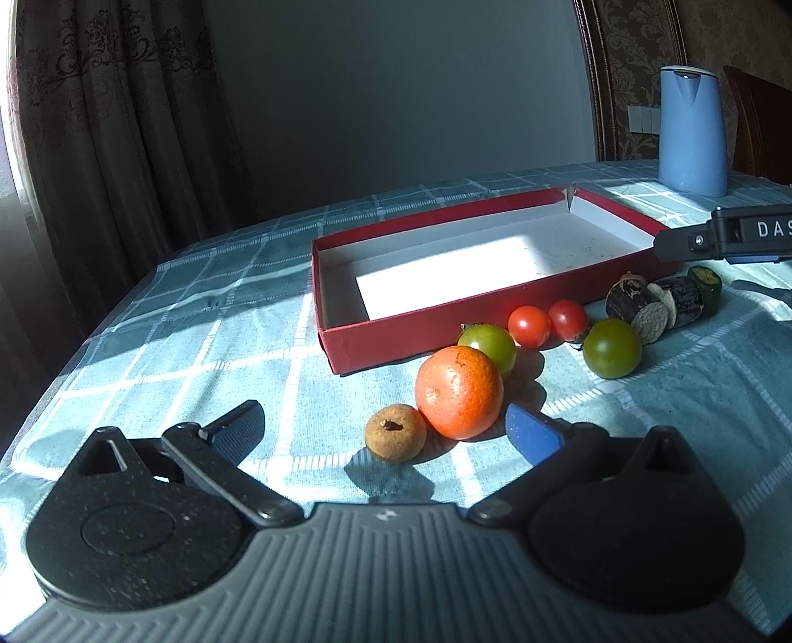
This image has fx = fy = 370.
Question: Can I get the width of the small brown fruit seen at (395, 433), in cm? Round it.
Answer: 3 cm.

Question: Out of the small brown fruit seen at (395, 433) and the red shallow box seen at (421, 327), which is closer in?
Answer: The small brown fruit.

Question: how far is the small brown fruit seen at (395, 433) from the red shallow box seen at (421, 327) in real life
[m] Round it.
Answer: 0.08 m.

